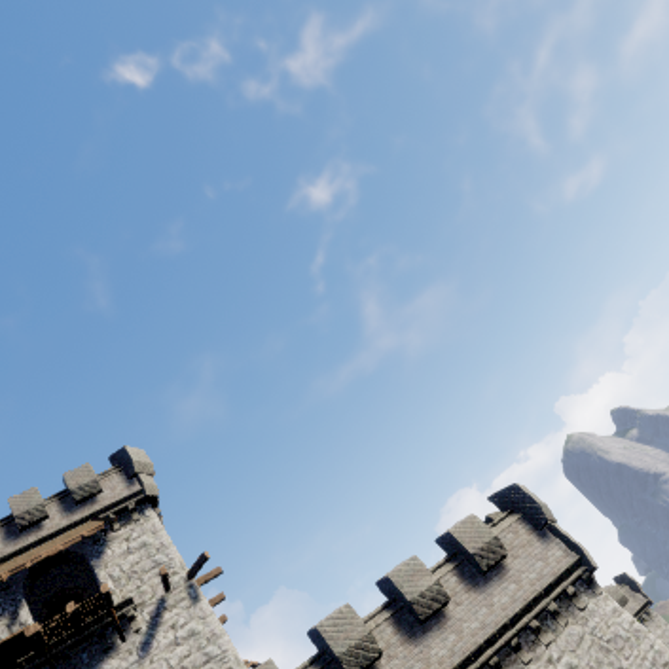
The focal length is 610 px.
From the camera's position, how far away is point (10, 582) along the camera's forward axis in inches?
1048

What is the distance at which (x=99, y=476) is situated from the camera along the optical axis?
101 feet

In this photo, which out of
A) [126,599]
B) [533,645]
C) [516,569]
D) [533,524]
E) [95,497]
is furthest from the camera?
[95,497]

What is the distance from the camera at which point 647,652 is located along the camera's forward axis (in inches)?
807

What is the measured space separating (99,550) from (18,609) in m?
3.83

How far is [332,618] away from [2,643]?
41.9 ft

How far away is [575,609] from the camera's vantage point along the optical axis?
70.6 ft

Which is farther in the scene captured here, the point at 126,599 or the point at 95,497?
the point at 95,497

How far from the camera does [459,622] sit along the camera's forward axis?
806 inches

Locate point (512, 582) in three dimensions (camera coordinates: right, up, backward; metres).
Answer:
(6.20, -8.72, -21.71)

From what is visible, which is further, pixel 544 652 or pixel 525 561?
pixel 525 561

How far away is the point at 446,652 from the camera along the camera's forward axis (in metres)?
19.7

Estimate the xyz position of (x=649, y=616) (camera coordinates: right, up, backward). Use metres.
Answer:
(27.84, -25.14, -55.43)

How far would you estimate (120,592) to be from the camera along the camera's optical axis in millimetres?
26585

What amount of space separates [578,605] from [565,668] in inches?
89.8

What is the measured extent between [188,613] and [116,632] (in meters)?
2.93

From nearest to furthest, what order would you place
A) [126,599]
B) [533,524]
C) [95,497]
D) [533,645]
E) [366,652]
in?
[366,652] < [533,645] < [533,524] < [126,599] < [95,497]

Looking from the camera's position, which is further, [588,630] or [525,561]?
[525,561]

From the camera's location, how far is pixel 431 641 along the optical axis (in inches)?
785

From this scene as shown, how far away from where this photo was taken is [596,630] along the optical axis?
21.0 m

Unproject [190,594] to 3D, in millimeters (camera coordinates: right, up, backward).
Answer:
(-6309, -11347, -26718)

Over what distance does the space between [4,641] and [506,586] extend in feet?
60.4

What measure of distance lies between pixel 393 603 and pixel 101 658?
12389 millimetres
